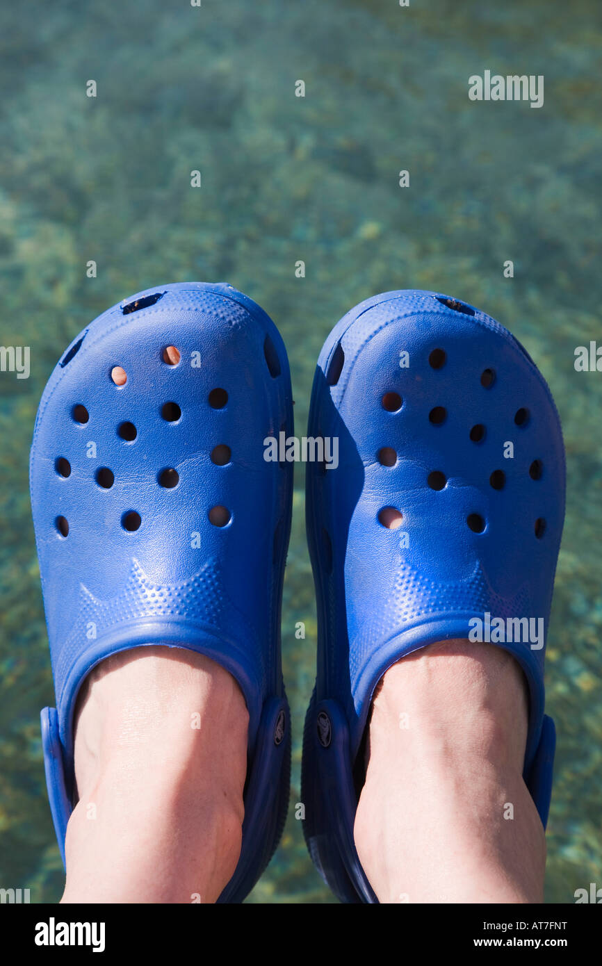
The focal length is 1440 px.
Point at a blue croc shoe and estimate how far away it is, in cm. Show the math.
Location: (170, 519)
Edges: (156, 292), (223, 901)
Apparent size = sqrt((223 - 156)**2 + (901 - 292)**2) = 613 px
Physical size ~ 24.3 cm
Depth = focal length * physical size / apparent size = 1440 * 24.3 / 613 = 57.1 cm
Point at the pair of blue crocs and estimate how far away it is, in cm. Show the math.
Location: (228, 509)
Edges: (39, 533), (562, 514)
Apparent size = sqrt((562 - 39)**2 + (533 - 514)**2) = 523 px
Physical size ~ 20.8 cm
Depth = focal length * physical size / apparent size = 1440 * 20.8 / 523 = 57.3 cm
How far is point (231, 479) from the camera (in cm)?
57.3
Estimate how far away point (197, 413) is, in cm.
57.0
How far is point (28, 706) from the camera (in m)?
0.664
